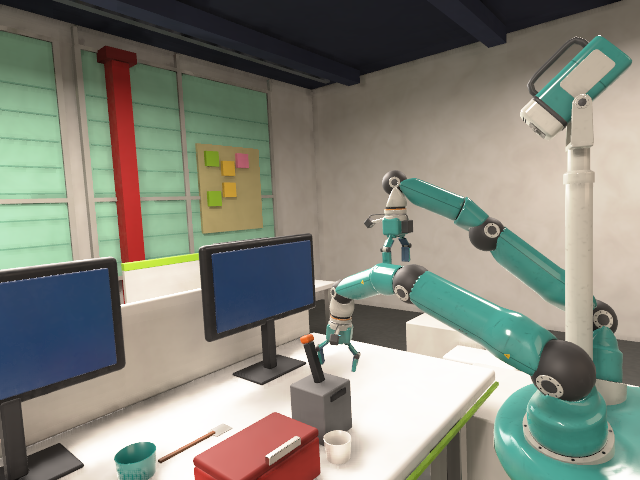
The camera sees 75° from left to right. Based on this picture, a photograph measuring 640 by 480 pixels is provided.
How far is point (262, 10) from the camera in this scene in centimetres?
367.9

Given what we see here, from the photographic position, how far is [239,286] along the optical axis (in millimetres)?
1577

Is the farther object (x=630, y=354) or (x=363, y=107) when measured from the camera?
(x=363, y=107)

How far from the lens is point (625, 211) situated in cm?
396.0

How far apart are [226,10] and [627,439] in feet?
13.007

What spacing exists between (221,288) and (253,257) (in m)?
0.185

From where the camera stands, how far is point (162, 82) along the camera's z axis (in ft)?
14.182

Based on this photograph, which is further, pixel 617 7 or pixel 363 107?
pixel 363 107

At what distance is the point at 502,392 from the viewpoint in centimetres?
180.5

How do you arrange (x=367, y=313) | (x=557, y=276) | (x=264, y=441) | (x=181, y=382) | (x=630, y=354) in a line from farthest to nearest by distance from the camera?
(x=367, y=313) → (x=630, y=354) → (x=181, y=382) → (x=557, y=276) → (x=264, y=441)

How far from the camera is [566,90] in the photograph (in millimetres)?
859

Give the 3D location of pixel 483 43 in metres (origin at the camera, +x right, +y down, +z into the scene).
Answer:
(1.657, -1.991, 4.236)

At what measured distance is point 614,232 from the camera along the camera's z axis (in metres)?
4.030

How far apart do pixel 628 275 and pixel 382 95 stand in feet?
11.267

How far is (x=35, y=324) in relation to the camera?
1.088 metres

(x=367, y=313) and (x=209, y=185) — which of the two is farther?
(x=367, y=313)

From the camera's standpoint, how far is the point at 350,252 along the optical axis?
19.914 feet

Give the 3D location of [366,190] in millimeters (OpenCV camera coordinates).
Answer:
(645, -686, 5795)

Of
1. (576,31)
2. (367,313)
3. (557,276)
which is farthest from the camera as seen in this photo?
(367,313)

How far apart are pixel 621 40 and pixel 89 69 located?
4878 millimetres

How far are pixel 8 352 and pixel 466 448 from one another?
60.10 inches

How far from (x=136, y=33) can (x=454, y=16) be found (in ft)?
9.674

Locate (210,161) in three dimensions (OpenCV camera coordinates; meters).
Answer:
(-1.231, -0.882, 4.698)
